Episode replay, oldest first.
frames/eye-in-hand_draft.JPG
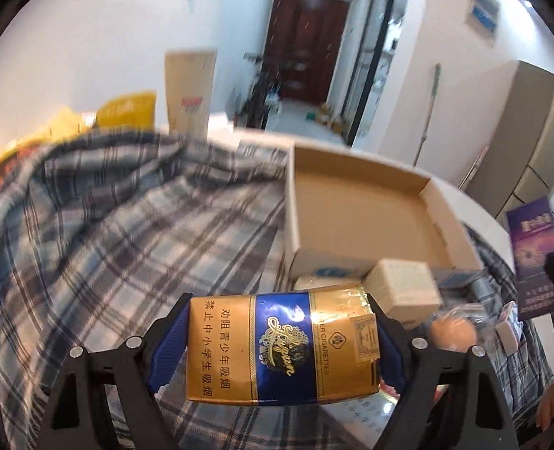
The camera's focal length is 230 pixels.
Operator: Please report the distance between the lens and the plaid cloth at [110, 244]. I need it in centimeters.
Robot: Approx. 16.7 cm.
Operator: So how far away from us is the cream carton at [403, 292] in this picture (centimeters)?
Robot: Approx. 13.5 cm.
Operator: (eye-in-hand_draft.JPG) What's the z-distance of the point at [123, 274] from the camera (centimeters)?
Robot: Approx. 16.0 cm.
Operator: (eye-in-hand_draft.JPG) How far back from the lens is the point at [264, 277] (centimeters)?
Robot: Approx. 18.3 cm.
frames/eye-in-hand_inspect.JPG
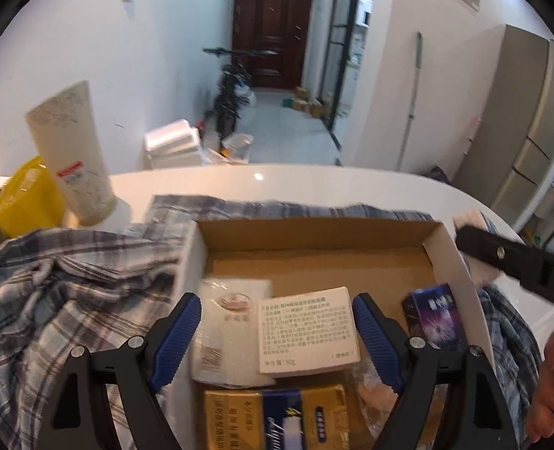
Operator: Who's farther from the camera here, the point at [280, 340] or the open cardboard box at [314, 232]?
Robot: The open cardboard box at [314, 232].
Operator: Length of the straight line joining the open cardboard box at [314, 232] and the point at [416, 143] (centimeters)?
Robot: Approx. 149.5 cm.
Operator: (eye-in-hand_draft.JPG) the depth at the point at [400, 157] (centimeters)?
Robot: Approx. 138.6 cm.
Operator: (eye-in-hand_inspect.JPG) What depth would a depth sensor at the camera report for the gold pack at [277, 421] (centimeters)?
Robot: Approx. 9.7 cm.
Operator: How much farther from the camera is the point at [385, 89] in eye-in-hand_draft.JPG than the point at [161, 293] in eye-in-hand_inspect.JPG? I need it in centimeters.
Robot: 112.9 cm.
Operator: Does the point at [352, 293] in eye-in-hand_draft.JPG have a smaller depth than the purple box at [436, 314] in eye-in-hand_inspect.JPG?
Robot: Yes.
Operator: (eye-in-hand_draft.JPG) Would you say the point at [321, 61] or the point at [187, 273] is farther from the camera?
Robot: The point at [321, 61].
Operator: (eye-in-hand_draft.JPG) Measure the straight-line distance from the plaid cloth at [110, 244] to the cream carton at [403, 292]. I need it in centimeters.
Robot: Approx. 24.3 cm.
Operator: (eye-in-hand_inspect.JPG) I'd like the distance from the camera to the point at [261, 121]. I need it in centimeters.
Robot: Approx. 232.9 cm.
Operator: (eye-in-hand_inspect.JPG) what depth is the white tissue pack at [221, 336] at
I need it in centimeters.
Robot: Approx. 13.0 cm.
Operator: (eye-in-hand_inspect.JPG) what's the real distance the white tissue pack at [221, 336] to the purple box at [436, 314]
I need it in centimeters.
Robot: Approx. 17.1 cm.
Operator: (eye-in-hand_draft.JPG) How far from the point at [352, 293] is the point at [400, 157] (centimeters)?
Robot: Approx. 161.8 cm.
